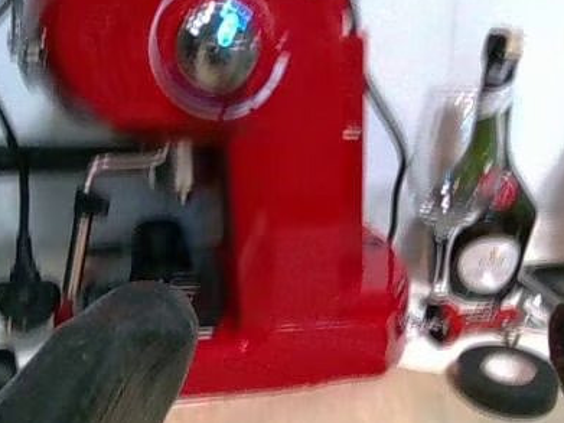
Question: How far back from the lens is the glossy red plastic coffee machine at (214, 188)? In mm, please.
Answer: Around 404 mm.

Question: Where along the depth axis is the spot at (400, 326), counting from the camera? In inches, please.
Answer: Around 17.1 in.

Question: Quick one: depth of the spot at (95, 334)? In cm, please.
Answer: Around 7.5 cm.

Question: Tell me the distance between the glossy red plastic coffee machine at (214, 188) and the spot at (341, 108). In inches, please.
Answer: Around 3.9 in.

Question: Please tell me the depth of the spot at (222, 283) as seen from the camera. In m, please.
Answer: Around 0.418 m.

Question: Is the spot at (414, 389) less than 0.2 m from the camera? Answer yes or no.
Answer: No.

